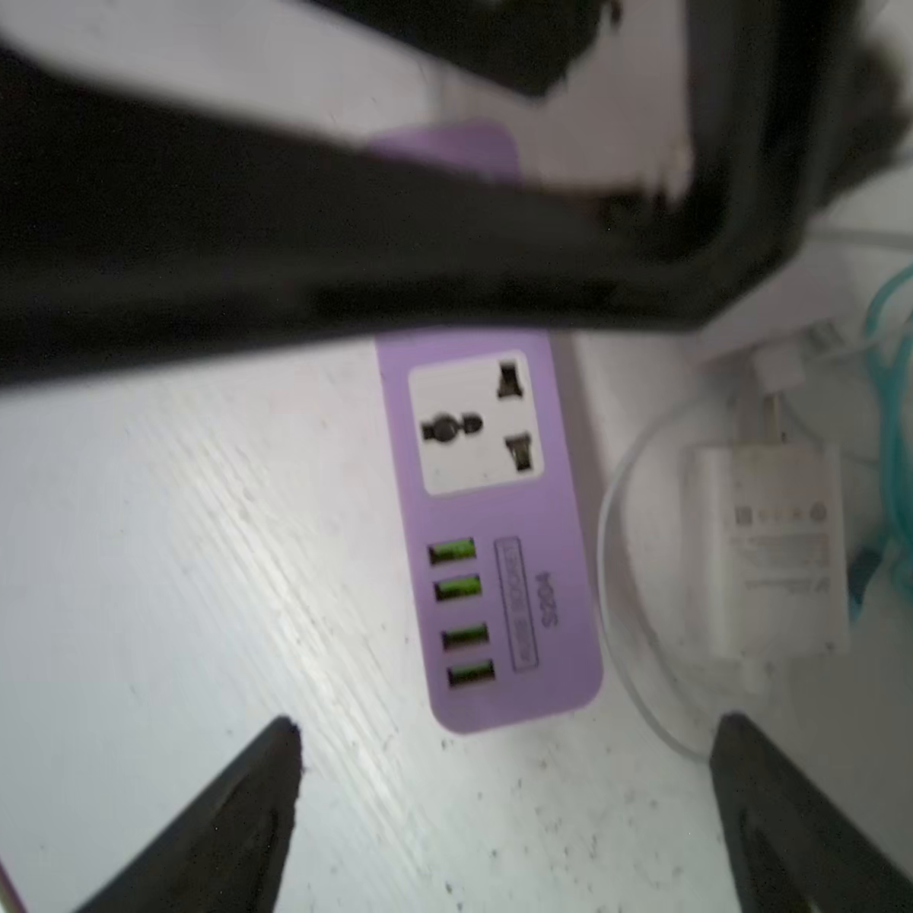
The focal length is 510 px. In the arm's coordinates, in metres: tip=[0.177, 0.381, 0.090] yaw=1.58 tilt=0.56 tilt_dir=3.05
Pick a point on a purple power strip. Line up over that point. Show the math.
Purple power strip: at (516, 518)
Spot straight below the gripper: (495, 659)
Gap right in the picture ≈ 0.006 m
Gap up in the picture ≈ 0.036 m
Picture right, in the arm's axes = (cos(yaw), sin(yaw)) = (cos(1.58), sin(1.58)) = (-0.009, 1.000)
Picture up, in the arm's axes = (-sin(yaw), cos(yaw)) = (-1.000, -0.009)
Move = gap right × picture right + gap up × picture up = 0.006 × (-0.009, 1.000) + 0.036 × (-1.000, -0.009) = (-0.036, 0.006) m
New position = tip + move = (0.177, 0.381) + (-0.036, 0.006) = (0.141, 0.387) m
Length of the move = √((-0.036)² + 0.006²) = 0.036 m
Lined up to begin with (within 0.02 m)? 0.036 ≥ 0.02, so no
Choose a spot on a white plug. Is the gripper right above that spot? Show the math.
White plug: at (765, 492)
Spot straight below the gripper: (495, 659)
Gap right in the picture ≈ 0.082 m
Gap up in the picture ≈ 0.042 m
Picture right, in the arm's axes = (cos(yaw), sin(yaw)) = (cos(1.58), sin(1.58)) = (-0.009, 1.000)
Picture up, in the arm's axes = (-sin(yaw), cos(yaw)) = (-1.000, -0.009)
Move = gap right × picture right + gap up × picture up = 0.082 × (-0.009, 1.000) + 0.042 × (-1.000, -0.009) = (-0.043, 0.082) m
New position = tip + move = (0.177, 0.381) + (-0.043, 0.082) = (0.134, 0.463) m
Length of the move = √((-0.043)² + 0.082²) = 0.093 m
Lined up (within 0.02 m)? 0.093 ≥ 0.02, so no
